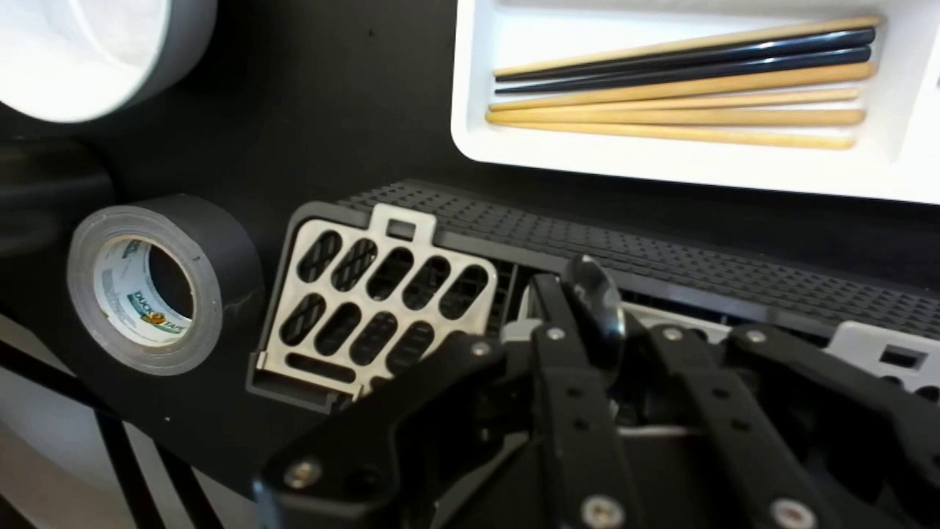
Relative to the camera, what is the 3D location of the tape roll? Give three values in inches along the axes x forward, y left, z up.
[14.9, 8.7, -2.1]
